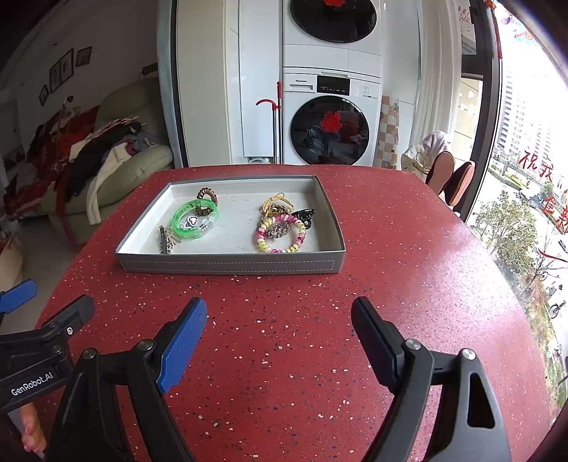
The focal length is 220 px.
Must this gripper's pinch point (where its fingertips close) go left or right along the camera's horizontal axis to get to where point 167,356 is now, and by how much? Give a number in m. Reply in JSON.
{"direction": "left", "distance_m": 0.042}

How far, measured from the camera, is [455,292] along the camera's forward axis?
0.215 metres

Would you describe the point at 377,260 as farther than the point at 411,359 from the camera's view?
Yes

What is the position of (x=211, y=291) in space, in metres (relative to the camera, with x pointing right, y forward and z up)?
(-0.075, 0.235, -0.055)

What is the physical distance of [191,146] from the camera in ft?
3.430

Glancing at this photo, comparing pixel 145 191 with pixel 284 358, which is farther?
pixel 145 191

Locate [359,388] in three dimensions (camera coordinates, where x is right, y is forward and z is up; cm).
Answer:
(7.0, 14.8, -12.6)

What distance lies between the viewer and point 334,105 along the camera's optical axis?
1.073 metres

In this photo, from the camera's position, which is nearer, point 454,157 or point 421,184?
point 421,184

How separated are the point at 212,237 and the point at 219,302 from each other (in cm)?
11.1

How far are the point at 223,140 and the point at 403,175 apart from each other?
0.876 meters

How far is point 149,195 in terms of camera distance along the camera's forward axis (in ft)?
1.429

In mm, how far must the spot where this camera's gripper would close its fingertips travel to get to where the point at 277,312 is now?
92

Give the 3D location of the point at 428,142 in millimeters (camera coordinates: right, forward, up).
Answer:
(745, 810, 495)

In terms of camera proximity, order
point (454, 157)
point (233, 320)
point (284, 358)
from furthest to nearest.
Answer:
point (454, 157), point (233, 320), point (284, 358)

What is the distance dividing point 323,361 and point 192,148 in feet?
3.909

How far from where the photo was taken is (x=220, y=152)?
1063 mm

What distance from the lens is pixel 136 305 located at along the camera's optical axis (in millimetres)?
213

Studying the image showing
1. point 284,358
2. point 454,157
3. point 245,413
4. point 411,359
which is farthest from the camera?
point 454,157

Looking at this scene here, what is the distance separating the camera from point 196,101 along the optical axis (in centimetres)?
87.8

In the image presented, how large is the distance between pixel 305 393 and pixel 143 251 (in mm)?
281

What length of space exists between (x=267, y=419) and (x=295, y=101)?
53.63 inches

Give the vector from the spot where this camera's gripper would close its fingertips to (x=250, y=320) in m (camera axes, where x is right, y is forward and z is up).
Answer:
(-0.029, 0.078, -0.041)

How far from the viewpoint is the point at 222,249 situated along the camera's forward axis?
0.927ft

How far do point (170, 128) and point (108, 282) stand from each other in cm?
107.3

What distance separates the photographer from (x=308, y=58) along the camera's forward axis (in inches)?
35.59

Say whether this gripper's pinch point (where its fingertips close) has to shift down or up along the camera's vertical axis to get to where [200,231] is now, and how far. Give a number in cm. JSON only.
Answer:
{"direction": "up", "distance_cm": 5.2}
